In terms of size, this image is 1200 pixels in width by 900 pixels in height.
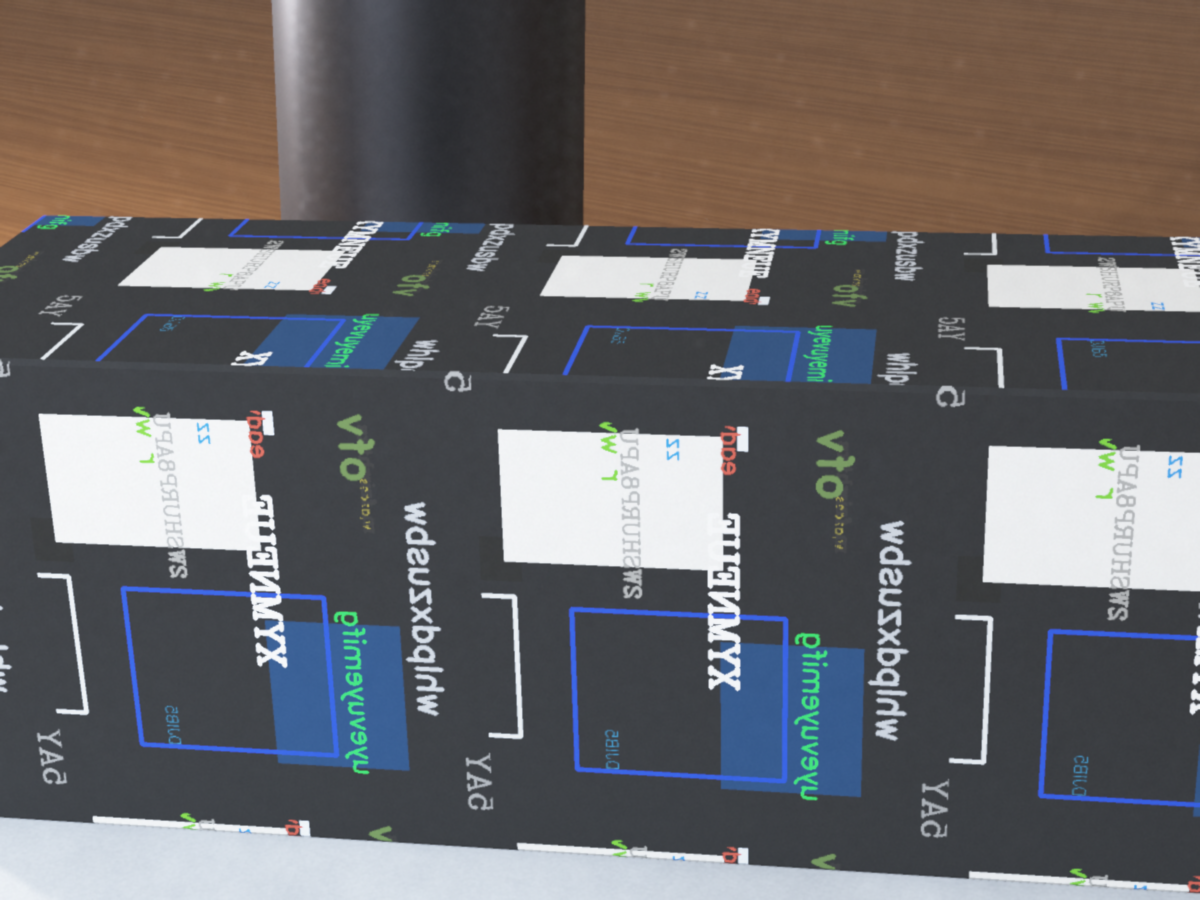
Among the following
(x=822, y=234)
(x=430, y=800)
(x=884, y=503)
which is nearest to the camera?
(x=884, y=503)

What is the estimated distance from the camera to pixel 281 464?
0.309m

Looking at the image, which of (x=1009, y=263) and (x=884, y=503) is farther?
(x=1009, y=263)

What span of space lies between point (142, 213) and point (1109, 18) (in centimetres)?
80.8

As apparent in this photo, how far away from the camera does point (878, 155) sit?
51.45 inches

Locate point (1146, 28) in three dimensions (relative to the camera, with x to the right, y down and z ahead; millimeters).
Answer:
(411, -317, 1627)

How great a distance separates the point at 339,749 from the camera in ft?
1.069

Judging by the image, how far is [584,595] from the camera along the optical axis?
0.309 metres

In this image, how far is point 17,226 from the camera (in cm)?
121.3

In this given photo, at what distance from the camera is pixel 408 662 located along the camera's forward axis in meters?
0.318

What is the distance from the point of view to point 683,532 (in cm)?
30.3

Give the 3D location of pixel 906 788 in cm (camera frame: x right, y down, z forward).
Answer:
(4.4, 4.9, 31.3)

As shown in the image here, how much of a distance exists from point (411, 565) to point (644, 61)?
4.235ft

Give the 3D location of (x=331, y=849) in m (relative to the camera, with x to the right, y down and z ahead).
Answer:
(-0.041, 0.061, 0.330)

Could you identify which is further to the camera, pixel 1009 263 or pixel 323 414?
pixel 1009 263

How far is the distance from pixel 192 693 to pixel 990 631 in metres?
0.119

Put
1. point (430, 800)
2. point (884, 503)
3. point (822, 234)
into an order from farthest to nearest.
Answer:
point (822, 234) > point (430, 800) > point (884, 503)

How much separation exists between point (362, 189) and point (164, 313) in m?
0.187

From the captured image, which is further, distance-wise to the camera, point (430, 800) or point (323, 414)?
point (430, 800)

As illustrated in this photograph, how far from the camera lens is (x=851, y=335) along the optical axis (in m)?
0.310

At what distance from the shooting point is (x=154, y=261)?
351mm

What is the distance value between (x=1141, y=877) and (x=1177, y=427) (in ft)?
0.230

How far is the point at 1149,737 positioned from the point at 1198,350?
2.15 inches
